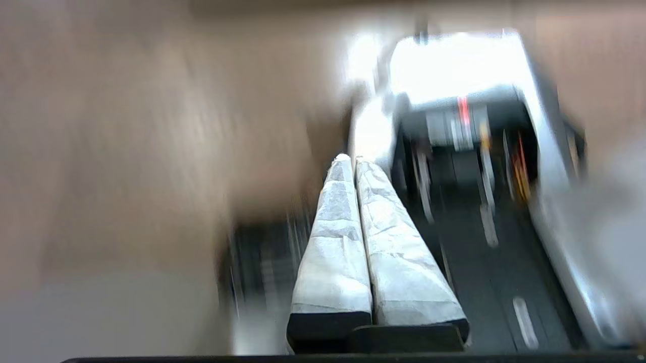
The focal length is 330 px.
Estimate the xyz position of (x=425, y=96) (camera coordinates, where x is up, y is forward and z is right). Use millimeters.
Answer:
(187, 683, 208)

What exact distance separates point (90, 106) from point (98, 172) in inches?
6.77

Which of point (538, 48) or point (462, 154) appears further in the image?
point (538, 48)

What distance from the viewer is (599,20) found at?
93.1 cm

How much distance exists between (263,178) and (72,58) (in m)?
0.571

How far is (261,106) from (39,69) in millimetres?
564

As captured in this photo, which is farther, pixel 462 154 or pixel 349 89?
pixel 349 89

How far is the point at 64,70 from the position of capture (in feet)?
2.741

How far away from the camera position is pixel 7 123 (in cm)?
84.3

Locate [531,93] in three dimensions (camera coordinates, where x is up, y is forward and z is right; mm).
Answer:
(198, 700, 440)

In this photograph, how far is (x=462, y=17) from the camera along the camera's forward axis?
91.7cm

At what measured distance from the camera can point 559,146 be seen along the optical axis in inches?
27.29

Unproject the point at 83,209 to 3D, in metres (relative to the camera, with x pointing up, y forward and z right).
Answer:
(-0.064, 0.884, -0.655)

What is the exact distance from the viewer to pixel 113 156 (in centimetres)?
87.2

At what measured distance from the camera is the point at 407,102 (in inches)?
27.10

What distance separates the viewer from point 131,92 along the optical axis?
0.856 metres

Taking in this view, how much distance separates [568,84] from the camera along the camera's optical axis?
3.115 feet

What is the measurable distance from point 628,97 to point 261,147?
1068 mm

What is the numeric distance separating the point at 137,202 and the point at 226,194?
0.240 metres

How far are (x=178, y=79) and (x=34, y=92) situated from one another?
14.30 inches
